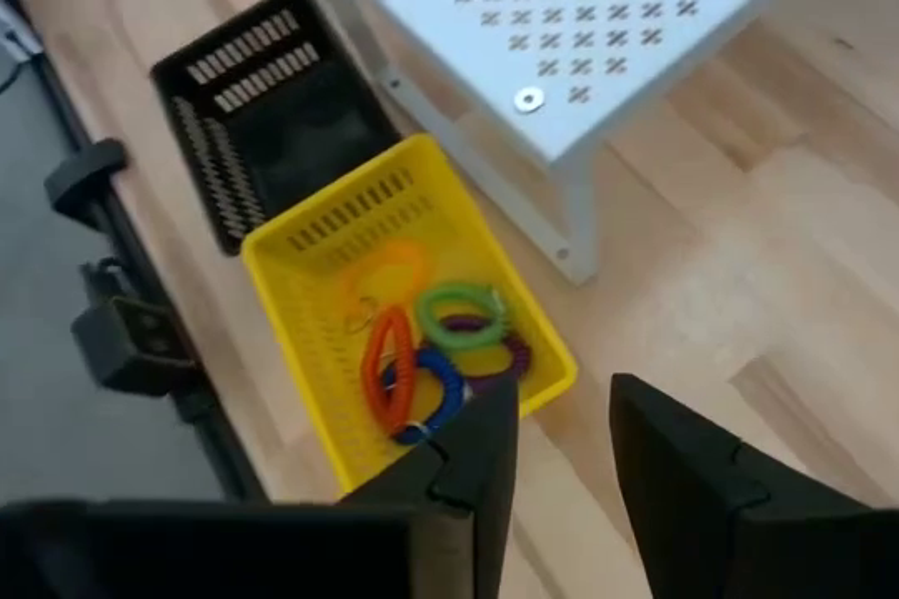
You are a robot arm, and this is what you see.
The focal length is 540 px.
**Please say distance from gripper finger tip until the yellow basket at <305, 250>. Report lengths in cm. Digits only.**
23.3

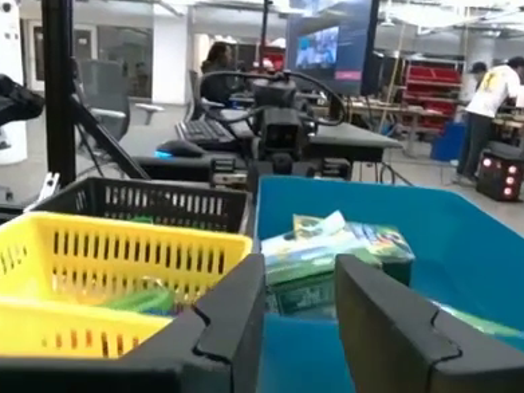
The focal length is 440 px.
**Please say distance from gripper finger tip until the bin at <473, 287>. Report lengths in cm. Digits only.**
29.3

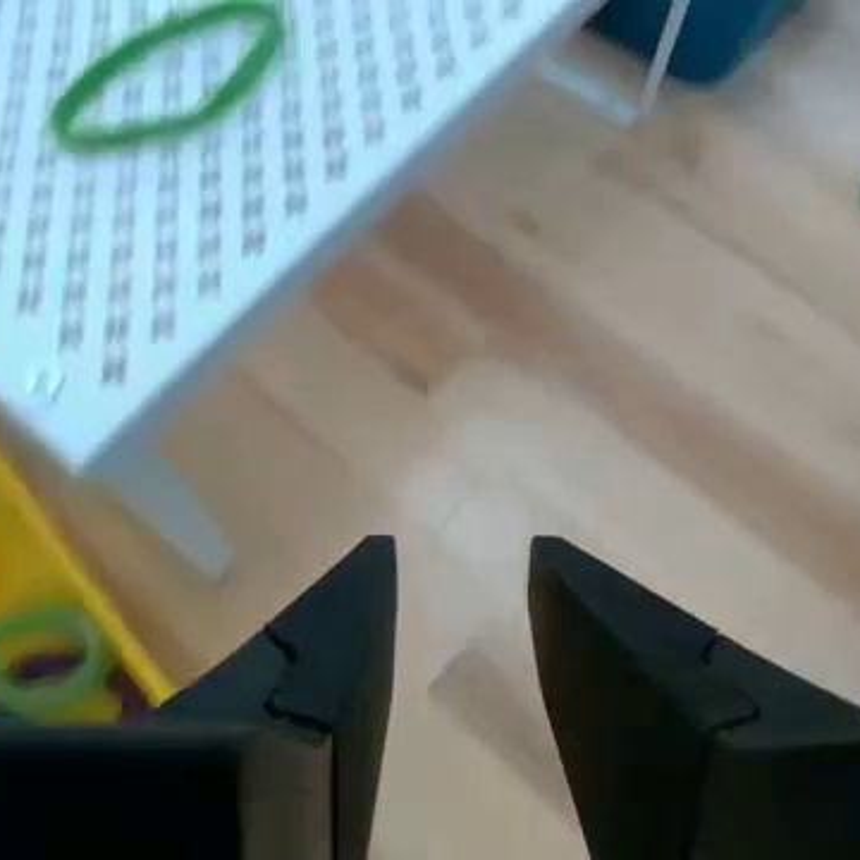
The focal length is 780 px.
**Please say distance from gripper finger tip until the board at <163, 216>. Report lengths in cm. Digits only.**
14.1

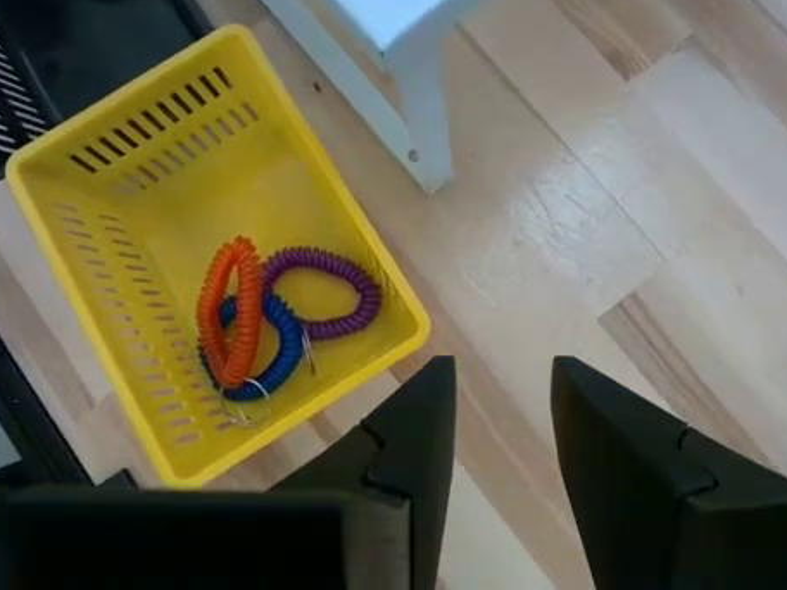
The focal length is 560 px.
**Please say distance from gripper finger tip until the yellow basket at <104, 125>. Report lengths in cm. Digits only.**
21.5

